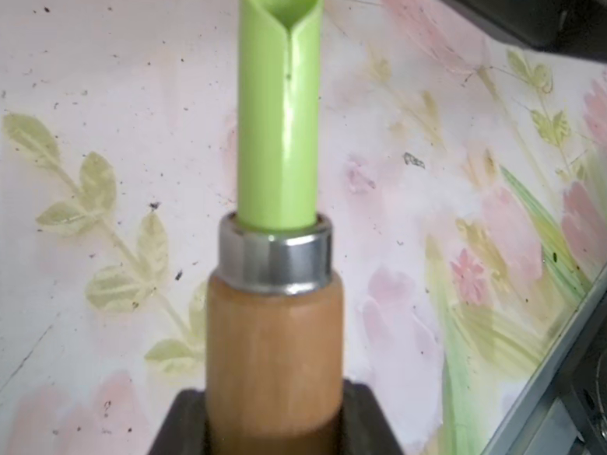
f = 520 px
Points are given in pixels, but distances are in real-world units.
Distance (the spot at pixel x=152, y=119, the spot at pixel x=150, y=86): 1.5 centimeters.
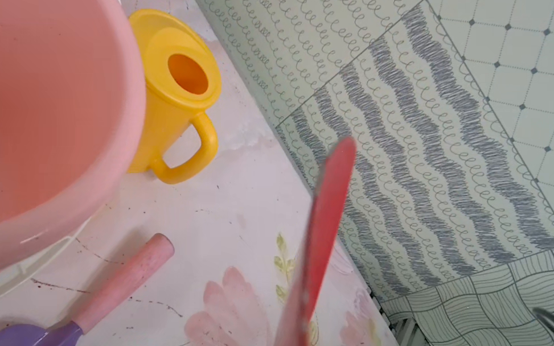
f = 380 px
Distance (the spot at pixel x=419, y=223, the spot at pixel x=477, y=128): 15.8 centimeters.
